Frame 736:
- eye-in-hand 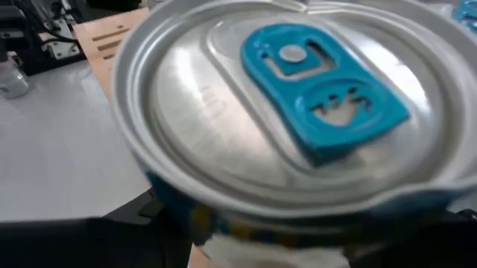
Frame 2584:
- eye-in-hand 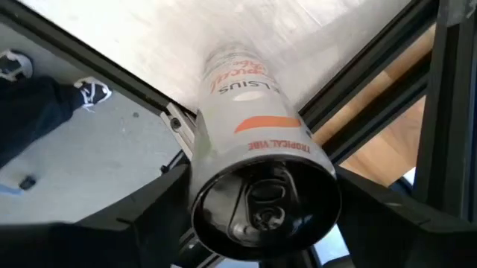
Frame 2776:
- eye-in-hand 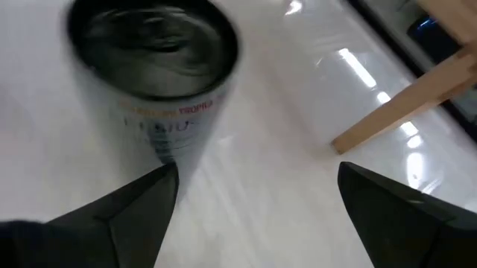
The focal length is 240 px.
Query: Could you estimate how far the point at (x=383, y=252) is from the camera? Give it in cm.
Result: 8.1
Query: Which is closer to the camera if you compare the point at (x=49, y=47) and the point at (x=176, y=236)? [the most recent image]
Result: point at (x=176, y=236)
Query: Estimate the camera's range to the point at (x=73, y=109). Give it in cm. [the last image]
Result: 22.2
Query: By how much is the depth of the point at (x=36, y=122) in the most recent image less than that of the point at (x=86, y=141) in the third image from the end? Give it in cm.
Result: 21.9
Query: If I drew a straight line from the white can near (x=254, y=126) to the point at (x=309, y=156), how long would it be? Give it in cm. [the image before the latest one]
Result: 2.4
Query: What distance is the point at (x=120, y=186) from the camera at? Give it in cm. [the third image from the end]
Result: 37.1
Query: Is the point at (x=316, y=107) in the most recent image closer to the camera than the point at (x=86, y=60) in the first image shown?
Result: Yes
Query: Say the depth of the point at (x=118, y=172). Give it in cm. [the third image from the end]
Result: 38.7
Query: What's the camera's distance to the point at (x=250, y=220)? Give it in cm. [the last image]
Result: 21.9
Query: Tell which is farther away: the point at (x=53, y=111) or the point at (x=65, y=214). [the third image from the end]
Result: point at (x=53, y=111)
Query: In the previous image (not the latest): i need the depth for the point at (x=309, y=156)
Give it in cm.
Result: 8.7
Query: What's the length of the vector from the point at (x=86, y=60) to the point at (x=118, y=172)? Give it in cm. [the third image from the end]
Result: 36.3
